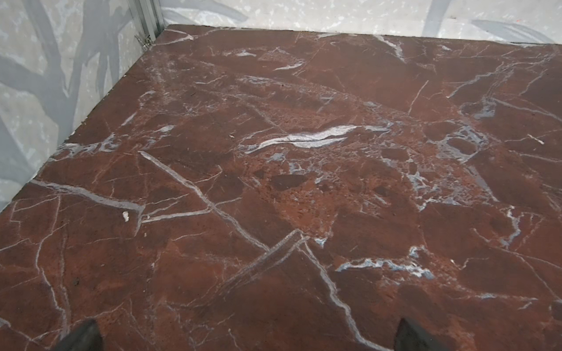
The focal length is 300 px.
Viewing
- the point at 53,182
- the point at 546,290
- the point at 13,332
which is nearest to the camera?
the point at 13,332

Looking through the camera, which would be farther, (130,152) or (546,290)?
(130,152)

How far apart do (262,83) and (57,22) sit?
0.23 meters

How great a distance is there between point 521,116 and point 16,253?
40.6 centimetres

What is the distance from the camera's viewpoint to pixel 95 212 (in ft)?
0.68

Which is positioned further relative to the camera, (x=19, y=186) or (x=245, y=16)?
(x=245, y=16)

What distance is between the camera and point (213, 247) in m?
0.19

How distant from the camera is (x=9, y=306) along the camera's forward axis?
0.534ft

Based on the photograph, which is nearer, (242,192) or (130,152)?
(242,192)

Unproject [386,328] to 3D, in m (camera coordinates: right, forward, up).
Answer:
(0.055, 0.168, -0.076)

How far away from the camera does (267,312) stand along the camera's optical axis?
0.17m

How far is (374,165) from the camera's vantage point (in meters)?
0.24

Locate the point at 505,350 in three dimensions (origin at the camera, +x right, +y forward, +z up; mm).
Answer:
(110, 165, -82)

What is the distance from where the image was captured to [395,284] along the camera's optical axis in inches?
7.20

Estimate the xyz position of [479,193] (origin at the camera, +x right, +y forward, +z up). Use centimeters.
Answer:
(13.7, 22.7, -1.1)

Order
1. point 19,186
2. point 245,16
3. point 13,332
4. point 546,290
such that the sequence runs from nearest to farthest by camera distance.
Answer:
point 13,332, point 546,290, point 19,186, point 245,16

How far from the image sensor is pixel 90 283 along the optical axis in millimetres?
174

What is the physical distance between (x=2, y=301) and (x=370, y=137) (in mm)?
281

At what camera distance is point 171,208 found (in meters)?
0.21

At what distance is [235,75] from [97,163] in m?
0.16

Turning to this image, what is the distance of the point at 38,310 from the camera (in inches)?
6.39

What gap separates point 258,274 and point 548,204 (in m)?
0.20

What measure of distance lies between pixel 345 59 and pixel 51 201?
311 mm
